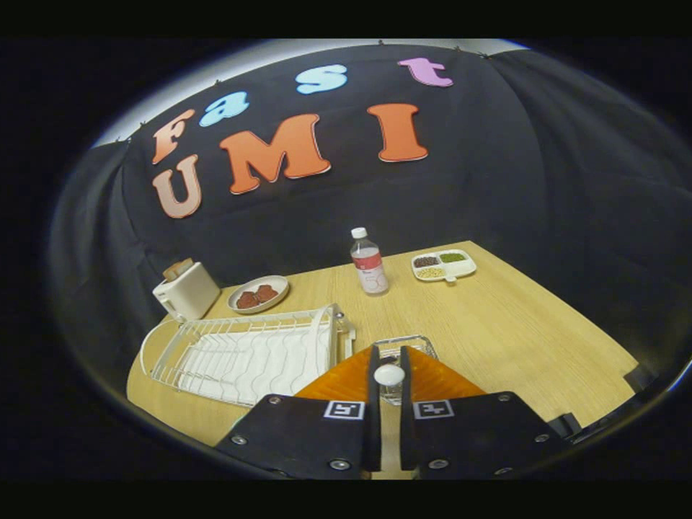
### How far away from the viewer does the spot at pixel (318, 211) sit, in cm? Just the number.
71.5

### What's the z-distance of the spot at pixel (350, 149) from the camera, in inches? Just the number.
25.3

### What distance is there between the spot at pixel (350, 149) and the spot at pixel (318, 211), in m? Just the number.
0.240

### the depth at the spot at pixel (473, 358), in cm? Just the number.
29.4

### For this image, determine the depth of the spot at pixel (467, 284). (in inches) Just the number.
18.6

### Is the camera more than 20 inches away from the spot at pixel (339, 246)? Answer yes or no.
yes

